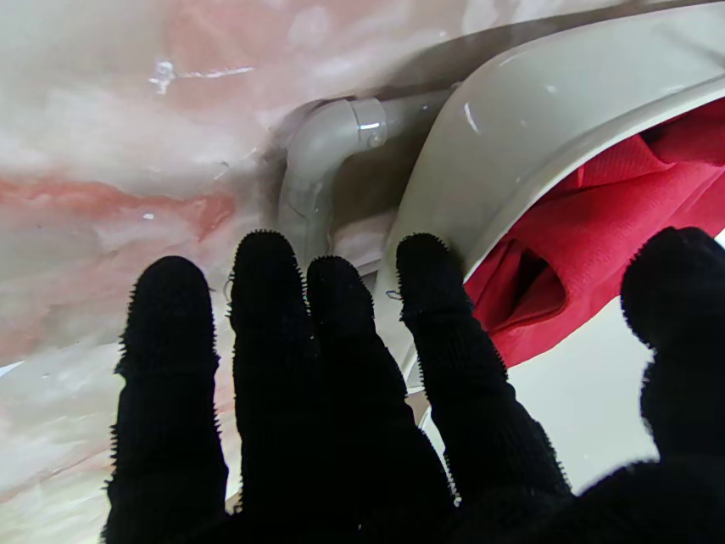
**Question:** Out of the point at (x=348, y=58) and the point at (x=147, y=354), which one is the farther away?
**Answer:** point at (x=348, y=58)

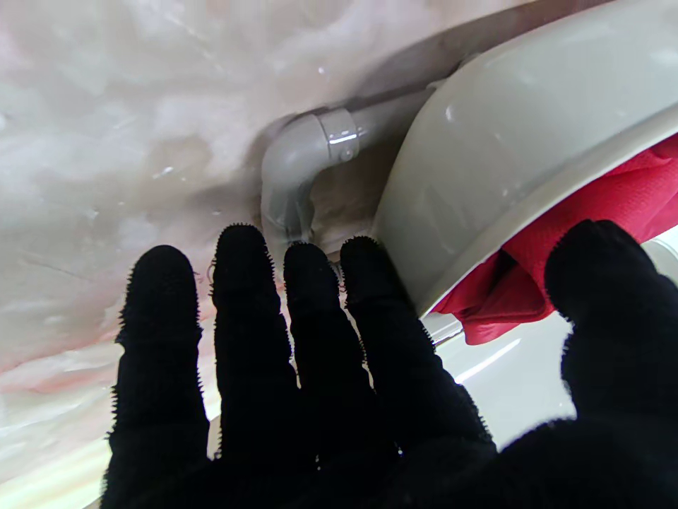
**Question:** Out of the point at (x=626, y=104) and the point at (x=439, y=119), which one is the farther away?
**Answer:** point at (x=439, y=119)

